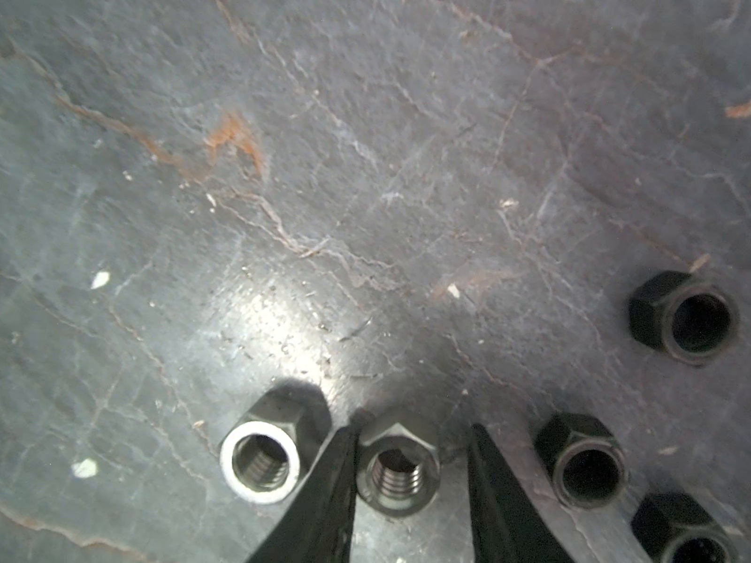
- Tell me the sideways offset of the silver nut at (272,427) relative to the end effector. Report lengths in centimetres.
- 3.9 cm left.
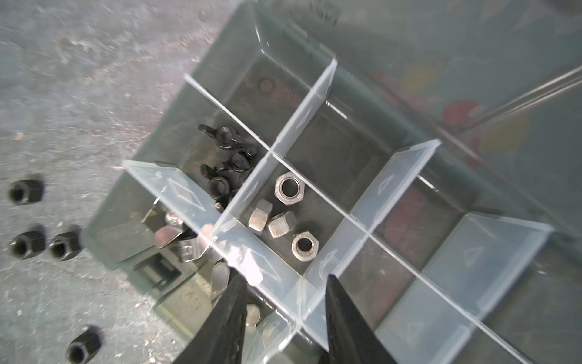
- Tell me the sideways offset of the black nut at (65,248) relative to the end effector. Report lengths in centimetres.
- 20.9 cm left.
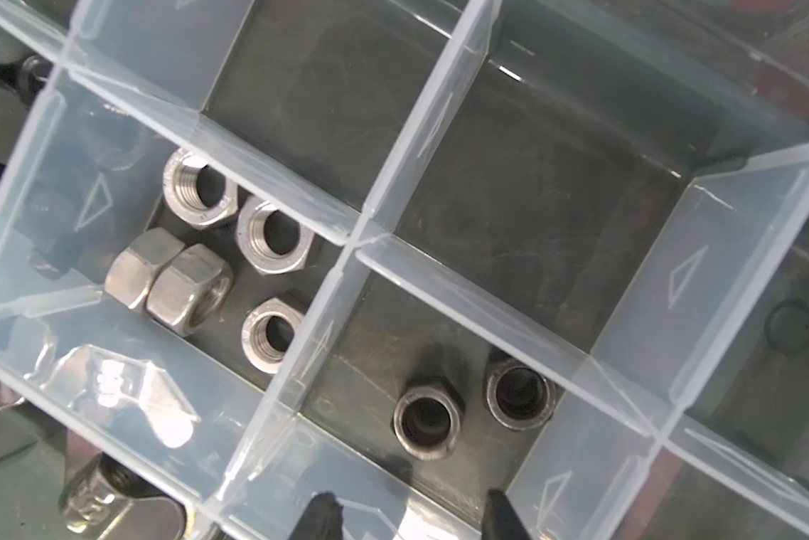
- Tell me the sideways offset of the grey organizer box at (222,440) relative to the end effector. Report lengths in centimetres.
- 5.2 cm left.
